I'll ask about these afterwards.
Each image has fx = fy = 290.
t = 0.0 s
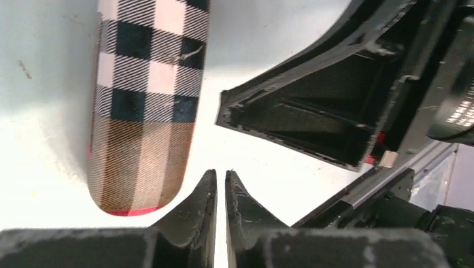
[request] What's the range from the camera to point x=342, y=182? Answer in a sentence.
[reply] I'd say 0.39 metres.
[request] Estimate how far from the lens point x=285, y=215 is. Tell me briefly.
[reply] Roughly 0.34 metres.
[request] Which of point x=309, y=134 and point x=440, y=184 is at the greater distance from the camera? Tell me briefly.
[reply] Looks like point x=440, y=184.
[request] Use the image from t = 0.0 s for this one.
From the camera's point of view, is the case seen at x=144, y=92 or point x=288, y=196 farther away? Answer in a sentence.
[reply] The more distant is point x=288, y=196.
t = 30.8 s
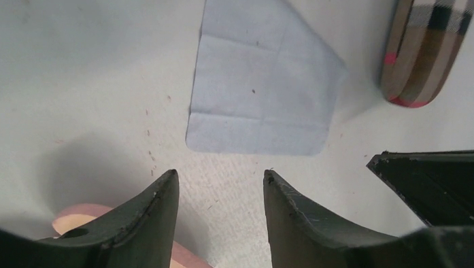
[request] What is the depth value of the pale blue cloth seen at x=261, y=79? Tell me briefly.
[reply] Maybe 0.23 metres.
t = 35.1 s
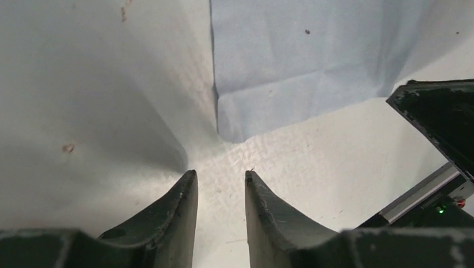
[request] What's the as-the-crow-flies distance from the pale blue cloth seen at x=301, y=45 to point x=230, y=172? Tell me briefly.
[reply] ~0.08 metres
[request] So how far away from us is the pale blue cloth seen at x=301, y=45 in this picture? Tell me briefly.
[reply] Depth: 0.14 metres.
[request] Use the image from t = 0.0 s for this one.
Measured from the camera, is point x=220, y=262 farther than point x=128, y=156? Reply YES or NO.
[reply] NO
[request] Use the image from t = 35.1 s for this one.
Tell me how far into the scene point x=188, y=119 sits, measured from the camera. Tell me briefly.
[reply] 0.13 metres or so.
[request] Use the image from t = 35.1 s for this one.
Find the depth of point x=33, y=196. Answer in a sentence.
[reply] It's 0.12 metres away.
